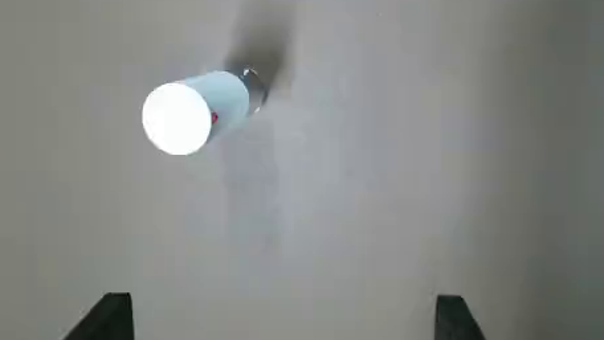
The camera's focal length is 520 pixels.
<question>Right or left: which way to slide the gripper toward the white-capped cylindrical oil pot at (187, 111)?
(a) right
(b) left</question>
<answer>b</answer>
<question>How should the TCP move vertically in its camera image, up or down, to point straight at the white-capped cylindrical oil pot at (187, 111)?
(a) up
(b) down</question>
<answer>a</answer>
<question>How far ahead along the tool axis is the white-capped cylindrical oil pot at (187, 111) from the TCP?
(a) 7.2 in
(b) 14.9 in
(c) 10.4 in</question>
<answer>c</answer>
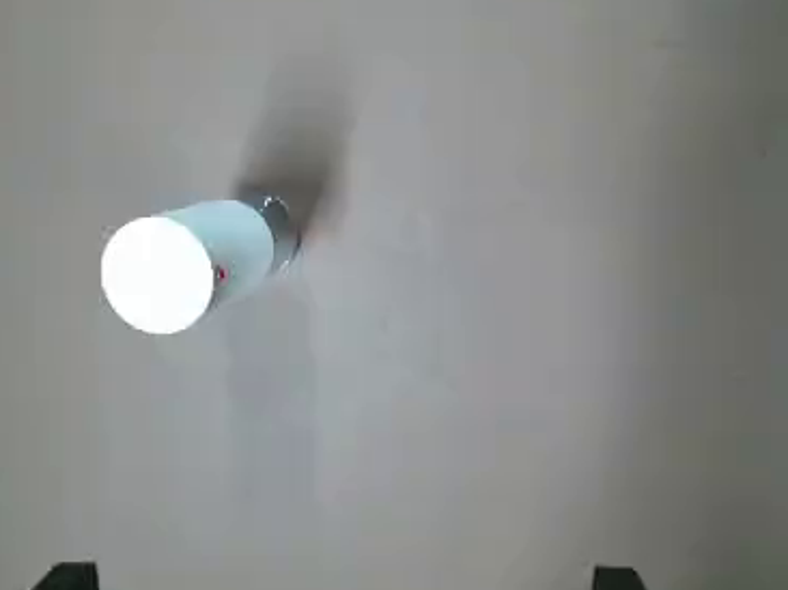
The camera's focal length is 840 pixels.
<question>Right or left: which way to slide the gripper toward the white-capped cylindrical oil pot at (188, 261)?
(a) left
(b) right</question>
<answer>a</answer>
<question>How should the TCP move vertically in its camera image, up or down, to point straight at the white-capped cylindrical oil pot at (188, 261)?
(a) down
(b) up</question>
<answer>b</answer>
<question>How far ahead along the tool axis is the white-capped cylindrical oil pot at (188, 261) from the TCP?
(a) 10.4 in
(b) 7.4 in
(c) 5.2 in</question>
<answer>a</answer>
